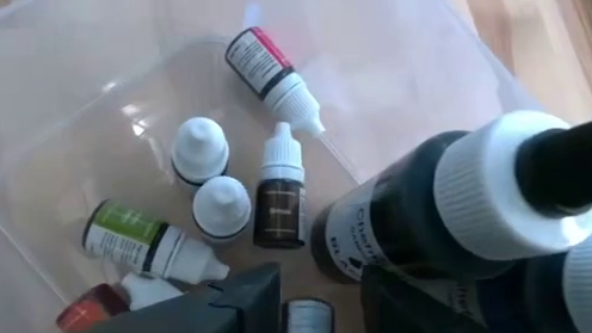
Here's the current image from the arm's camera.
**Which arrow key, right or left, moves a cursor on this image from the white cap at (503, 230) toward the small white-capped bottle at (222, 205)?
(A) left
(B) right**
A

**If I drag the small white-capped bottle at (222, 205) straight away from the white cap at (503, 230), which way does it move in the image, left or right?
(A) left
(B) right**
A

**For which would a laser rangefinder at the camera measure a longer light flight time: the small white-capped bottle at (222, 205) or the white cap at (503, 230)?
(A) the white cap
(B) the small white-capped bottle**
B

